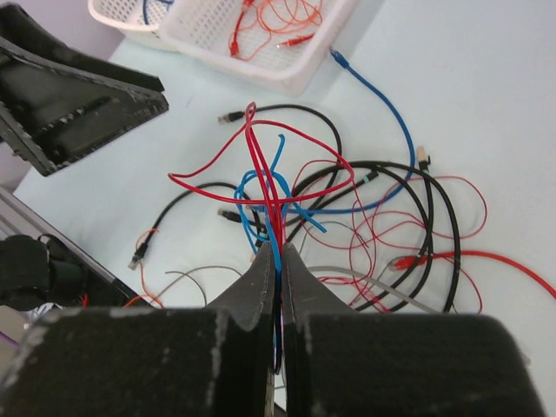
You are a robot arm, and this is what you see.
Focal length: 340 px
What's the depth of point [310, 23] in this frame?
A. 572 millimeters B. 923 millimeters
A.
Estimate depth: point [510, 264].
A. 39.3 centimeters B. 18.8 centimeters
A.
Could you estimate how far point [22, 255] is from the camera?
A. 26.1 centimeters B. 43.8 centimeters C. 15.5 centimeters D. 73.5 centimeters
B.
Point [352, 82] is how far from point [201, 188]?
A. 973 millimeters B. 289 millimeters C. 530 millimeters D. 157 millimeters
B.
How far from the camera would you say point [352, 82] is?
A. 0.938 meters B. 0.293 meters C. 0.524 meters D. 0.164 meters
C.
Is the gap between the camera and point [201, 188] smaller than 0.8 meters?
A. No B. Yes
B.
